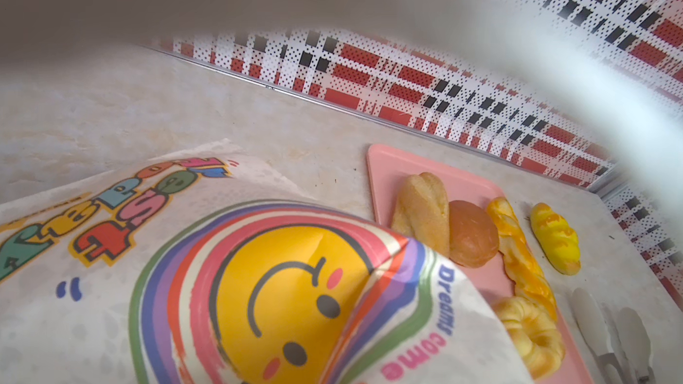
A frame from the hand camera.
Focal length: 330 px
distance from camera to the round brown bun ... 42.8 centimeters
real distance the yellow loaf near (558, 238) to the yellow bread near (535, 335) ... 23.8 centimeters
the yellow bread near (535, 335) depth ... 37.2 centimeters
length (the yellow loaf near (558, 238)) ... 12.2 centimeters
